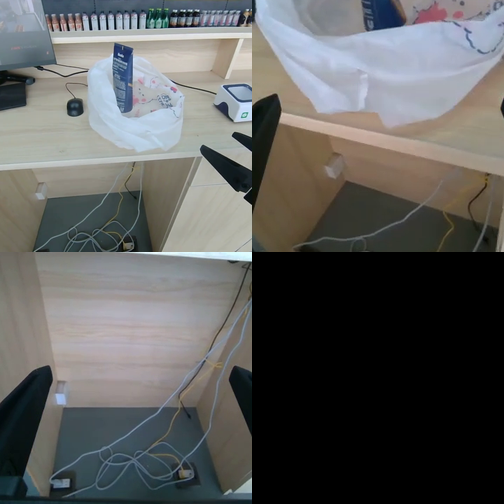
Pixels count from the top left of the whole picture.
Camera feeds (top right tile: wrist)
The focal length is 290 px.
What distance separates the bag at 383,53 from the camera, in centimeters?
26.2 centimeters, roughly.
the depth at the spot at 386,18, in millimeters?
Depth: 347 millimeters.
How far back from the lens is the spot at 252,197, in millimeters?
Its depth is about 93 millimeters.
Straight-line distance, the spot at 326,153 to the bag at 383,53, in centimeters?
Roughly 100.1 centimeters in a straight line.
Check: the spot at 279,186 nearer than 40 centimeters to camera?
no
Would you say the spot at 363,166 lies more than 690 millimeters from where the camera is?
yes
